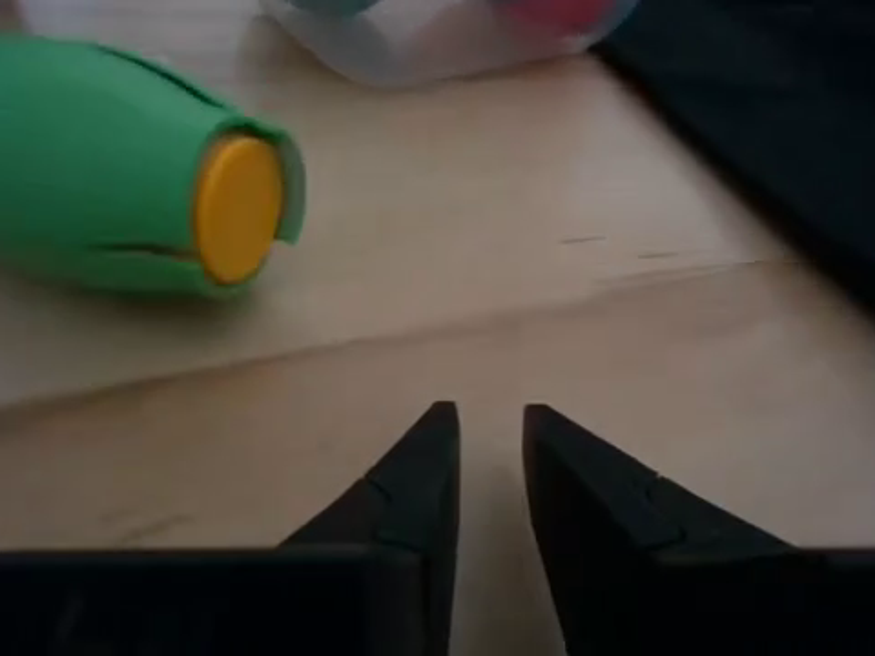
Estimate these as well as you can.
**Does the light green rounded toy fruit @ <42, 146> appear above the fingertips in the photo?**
yes

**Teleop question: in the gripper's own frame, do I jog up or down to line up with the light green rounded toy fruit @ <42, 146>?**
up

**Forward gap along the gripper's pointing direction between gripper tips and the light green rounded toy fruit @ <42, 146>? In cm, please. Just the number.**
0.8

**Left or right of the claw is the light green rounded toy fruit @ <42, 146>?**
left

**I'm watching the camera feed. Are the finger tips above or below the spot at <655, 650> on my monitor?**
above

